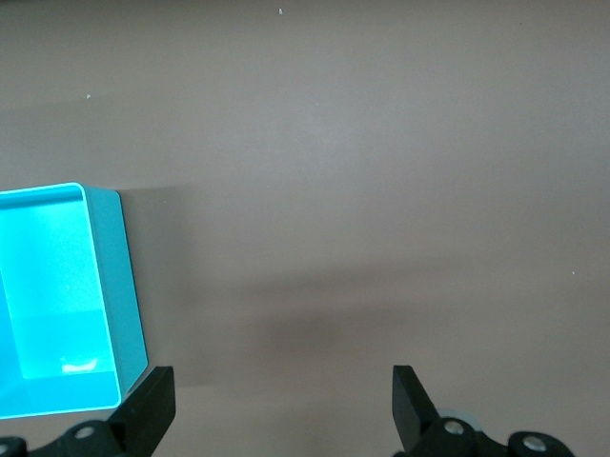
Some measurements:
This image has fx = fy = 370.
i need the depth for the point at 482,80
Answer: 54.8 centimeters
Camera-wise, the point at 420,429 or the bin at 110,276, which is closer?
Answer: the point at 420,429
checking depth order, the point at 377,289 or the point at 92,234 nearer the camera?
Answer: the point at 92,234
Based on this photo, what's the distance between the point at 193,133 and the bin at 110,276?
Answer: 24.6 centimeters
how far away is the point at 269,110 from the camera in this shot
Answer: 56.5 centimeters
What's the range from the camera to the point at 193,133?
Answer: 57.4 centimeters
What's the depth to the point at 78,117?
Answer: 57.8 centimeters
